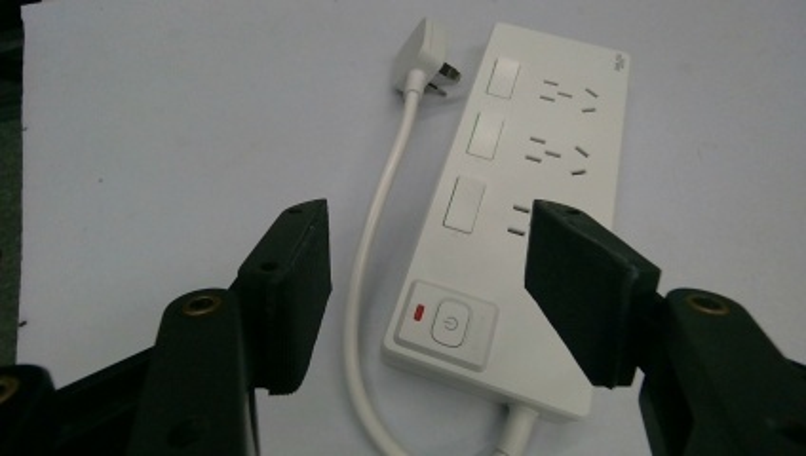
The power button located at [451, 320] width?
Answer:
Looks like 13 mm.
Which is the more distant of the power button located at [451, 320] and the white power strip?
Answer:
Looks like the white power strip.
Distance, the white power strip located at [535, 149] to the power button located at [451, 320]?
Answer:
Looks like 103 mm.
